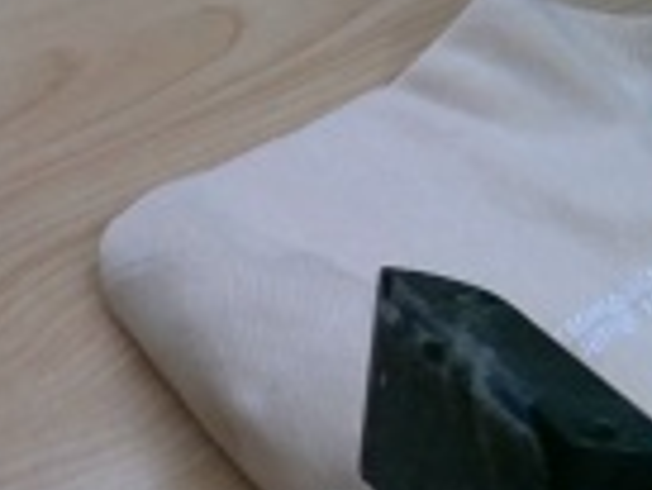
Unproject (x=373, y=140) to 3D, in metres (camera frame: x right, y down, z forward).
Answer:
(0.008, -0.020, 0.216)

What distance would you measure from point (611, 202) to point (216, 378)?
0.10 m

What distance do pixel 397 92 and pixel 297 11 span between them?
0.03 meters

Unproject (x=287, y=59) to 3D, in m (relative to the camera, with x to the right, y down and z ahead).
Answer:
(-0.009, -0.039, 0.225)

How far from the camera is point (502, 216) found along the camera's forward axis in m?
0.21

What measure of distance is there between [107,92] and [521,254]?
84mm

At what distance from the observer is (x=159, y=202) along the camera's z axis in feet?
0.58

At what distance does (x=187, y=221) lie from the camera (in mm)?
174

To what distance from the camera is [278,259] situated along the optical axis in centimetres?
17.2

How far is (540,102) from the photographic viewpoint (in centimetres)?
24.4

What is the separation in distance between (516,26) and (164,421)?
0.442 ft

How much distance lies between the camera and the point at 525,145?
0.23m

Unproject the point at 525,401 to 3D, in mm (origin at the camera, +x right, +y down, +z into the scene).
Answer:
(14, 12, 84)

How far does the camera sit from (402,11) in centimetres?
25.1

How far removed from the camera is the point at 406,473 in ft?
0.33

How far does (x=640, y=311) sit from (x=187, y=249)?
0.09m

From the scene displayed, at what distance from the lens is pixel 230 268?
166 mm
